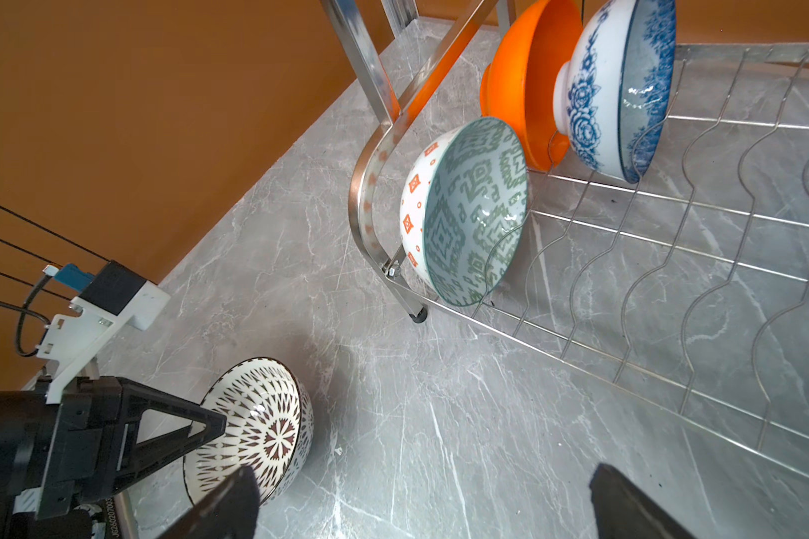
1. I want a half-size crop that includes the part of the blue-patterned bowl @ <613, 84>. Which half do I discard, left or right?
left
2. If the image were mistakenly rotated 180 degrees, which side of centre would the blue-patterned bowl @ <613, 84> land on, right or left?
left
